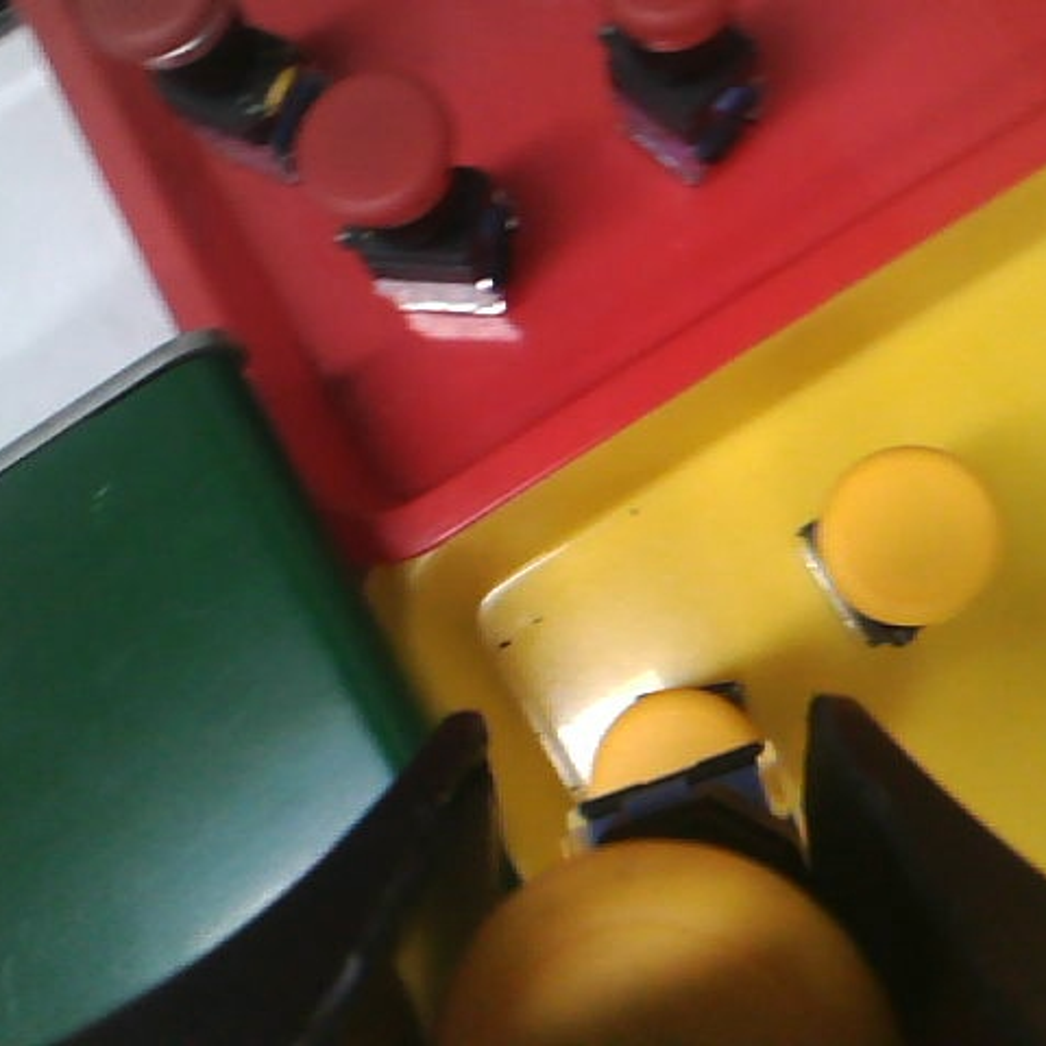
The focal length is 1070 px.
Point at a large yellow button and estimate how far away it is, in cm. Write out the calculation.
Pixel: (650, 942)
Endpoints: (473, 943), (850, 943)
Apparent span = 850 - 473 = 377 px
Physical span: about 3.0 cm
Distance from the camera = focal length * physical span / apparent span = 1070 * 3.0 / 377 = 8.5 cm
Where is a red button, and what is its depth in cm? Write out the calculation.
Pixel: (373, 140)
Endpoints: (297, 151), (449, 151)
Apparent span = 449 - 297 = 152 px
Physical span: about 3.6 cm
Distance from the camera = focal length * physical span / apparent span = 1070 * 3.6 / 152 = 25.3 cm
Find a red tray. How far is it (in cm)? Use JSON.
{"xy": [911, 107], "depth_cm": 32.1}
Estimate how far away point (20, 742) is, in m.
0.243
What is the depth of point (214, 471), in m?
0.249
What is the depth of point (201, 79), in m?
0.287
